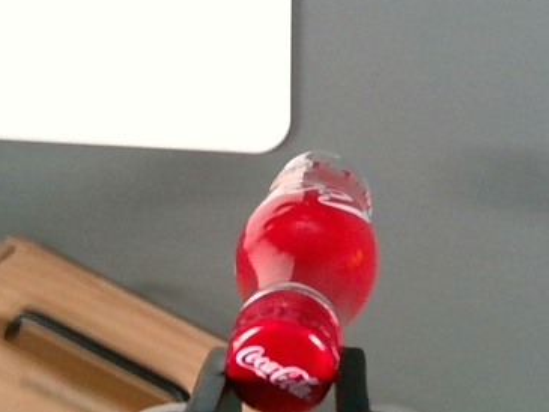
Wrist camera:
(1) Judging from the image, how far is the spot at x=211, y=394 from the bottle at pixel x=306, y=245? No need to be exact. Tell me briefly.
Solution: That's roughly 3 in.
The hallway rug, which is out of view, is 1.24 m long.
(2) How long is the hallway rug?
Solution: The hallway rug is 1.24 m long.
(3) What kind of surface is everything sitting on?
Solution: A plain grey surface
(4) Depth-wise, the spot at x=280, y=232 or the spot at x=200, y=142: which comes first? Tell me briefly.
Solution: The spot at x=280, y=232 is the nearer one.
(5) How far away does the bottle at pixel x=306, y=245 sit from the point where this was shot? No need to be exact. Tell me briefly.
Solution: About 8 in from the camera.
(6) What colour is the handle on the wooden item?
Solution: The handle is black.
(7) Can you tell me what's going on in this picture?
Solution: A gripper is holding a Coca-Cola bottle by its cap above a grey surface, with a white flat object and a wooden item with a black handle nearby.
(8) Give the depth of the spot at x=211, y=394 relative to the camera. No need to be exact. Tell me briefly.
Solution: The spot at x=211, y=394 sits about 5 in away.
